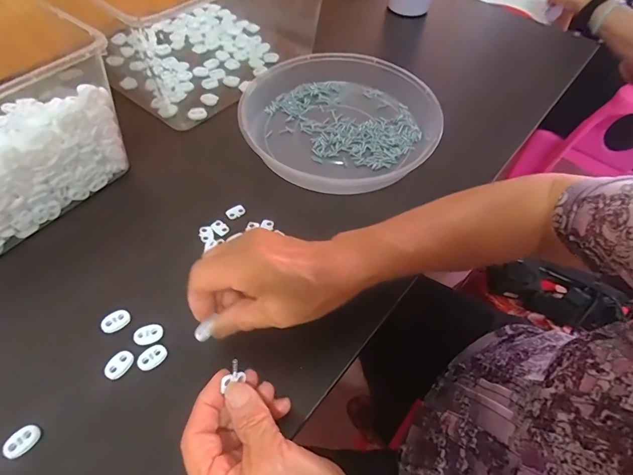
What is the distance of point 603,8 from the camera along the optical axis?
76.9 centimetres

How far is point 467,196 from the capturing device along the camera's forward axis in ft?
1.073

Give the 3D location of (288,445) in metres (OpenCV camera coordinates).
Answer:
(-0.016, 0.122, 0.227)

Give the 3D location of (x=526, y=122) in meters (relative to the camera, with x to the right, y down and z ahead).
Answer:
(0.461, -0.254, 0.846)

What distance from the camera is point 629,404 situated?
0.213 m

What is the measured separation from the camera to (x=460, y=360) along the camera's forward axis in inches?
18.52

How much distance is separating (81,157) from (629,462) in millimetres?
471

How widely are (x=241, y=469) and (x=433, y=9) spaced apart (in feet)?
2.555

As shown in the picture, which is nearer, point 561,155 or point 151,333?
point 151,333

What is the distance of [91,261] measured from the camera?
1.303 ft

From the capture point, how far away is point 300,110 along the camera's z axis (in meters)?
0.506

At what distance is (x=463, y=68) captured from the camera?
0.796m

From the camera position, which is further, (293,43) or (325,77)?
(293,43)

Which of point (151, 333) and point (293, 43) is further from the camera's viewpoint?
point (293, 43)

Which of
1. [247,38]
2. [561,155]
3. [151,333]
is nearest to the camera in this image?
[151,333]

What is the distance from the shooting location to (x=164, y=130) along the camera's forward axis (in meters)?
0.477

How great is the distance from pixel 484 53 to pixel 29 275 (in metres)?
0.815

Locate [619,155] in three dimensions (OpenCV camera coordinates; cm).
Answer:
(72.8, -19.6, 92.6)

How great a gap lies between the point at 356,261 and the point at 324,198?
167 millimetres

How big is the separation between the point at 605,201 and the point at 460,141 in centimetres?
72.1

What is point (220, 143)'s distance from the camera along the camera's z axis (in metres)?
0.469

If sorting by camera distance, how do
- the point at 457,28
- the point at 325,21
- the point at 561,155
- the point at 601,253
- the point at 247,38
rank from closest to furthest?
the point at 601,253, the point at 247,38, the point at 457,28, the point at 325,21, the point at 561,155

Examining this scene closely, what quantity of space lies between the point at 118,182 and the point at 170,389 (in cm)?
23.4
